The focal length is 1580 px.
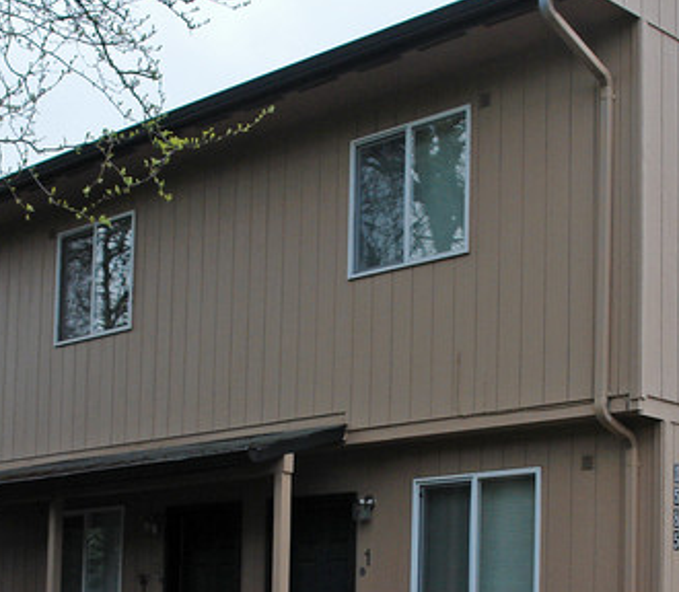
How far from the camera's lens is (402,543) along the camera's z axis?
11.4 meters

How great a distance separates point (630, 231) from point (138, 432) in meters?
5.60

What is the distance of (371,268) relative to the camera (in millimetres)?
12190

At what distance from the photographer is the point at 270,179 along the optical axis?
43.6ft

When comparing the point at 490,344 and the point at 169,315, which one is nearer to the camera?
the point at 490,344

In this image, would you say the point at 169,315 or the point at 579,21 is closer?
the point at 579,21

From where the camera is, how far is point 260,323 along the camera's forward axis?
13.1 meters

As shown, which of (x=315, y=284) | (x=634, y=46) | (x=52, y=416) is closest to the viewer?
(x=634, y=46)

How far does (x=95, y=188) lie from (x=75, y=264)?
865 millimetres

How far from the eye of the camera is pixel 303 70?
12.0 m

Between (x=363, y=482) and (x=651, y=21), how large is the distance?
4000 millimetres

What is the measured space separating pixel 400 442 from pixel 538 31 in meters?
3.10

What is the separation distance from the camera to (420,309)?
38.1 feet

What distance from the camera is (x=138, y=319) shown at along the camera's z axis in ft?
47.6

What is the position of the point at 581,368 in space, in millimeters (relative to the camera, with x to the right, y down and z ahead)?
(1600, 482, 10348)

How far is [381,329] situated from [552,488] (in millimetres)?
2074

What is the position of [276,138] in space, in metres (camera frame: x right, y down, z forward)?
(-0.52, -1.30, 13.30)

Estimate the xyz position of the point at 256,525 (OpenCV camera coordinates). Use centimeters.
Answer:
(-68, 188, 1286)

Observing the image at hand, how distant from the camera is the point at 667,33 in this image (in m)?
10.8

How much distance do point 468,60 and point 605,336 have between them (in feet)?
8.09

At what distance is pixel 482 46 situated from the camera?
11.2 metres

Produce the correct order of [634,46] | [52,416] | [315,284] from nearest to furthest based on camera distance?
1. [634,46]
2. [315,284]
3. [52,416]
